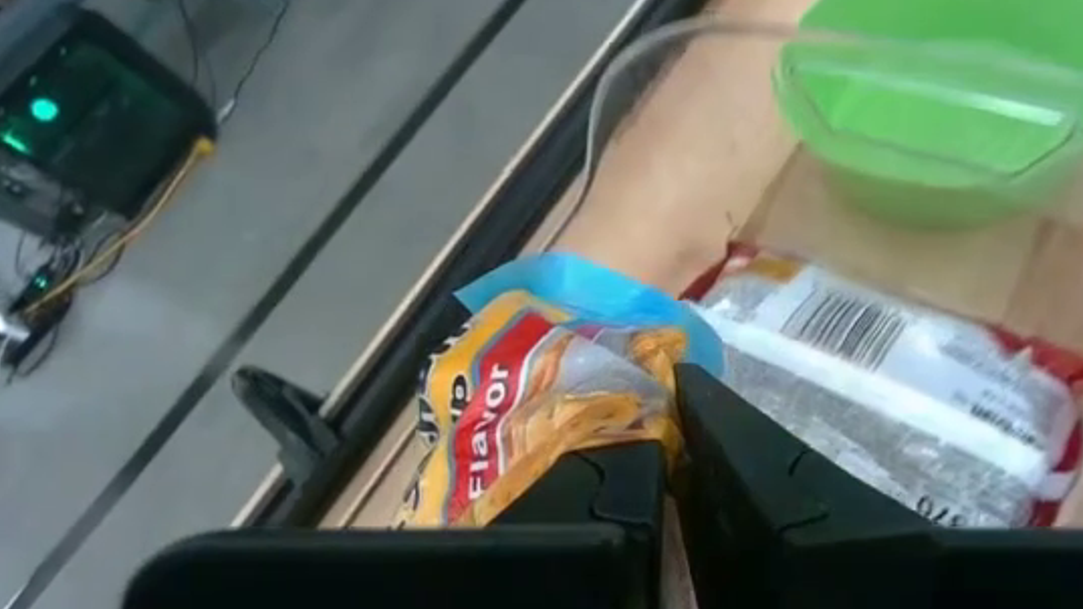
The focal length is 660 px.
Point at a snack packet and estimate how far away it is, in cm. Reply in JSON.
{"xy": [549, 384], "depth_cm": 10.7}
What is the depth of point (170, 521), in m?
1.54
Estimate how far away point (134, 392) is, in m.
1.83
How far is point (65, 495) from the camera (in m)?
1.74
